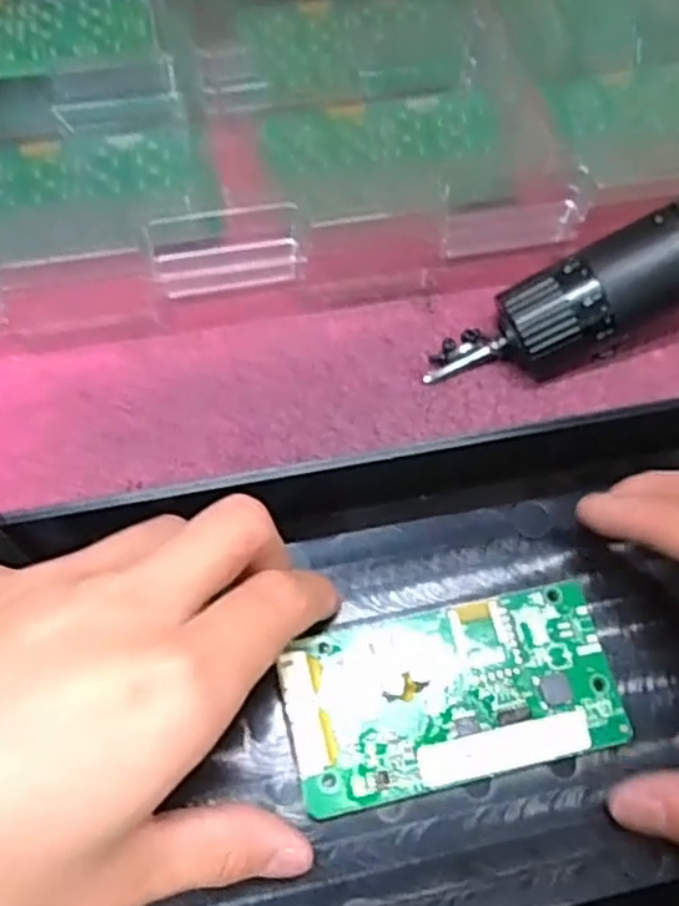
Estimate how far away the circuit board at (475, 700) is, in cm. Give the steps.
Opposite edges: (289, 739), (608, 659)
Actual size: about 9.4 cm
Apparent size = sqrt((608 - 289)^2 + (739 - 659)^2) = 329 px
Focal length: about 820 px
Depth = focal length * actual size / apparent size = 820 * 9.4 / 329 = 23.4 cm
